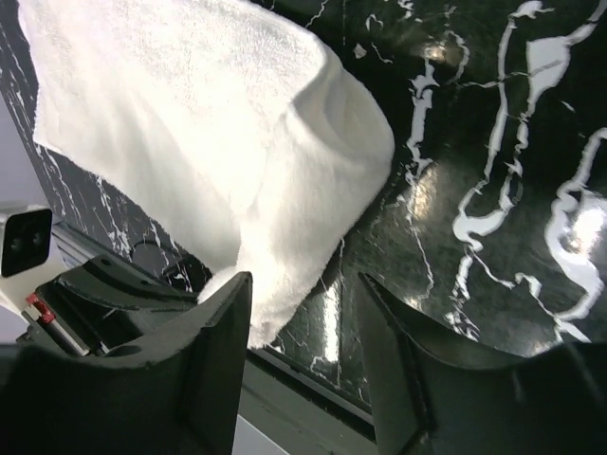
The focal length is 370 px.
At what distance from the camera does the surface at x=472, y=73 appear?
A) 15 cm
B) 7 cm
A) 15 cm
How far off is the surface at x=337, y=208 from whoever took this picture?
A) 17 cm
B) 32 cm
A) 17 cm
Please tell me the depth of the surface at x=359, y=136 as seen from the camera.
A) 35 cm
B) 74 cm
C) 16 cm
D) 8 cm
C) 16 cm
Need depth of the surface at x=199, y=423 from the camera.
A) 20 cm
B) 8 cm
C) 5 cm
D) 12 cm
B) 8 cm
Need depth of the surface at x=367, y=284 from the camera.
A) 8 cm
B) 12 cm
B) 12 cm
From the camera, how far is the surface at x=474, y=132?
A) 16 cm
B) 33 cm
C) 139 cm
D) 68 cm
A) 16 cm
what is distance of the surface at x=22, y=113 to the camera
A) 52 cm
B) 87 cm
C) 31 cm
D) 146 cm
A) 52 cm
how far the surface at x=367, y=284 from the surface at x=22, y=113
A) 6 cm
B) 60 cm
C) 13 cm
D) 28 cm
B) 60 cm
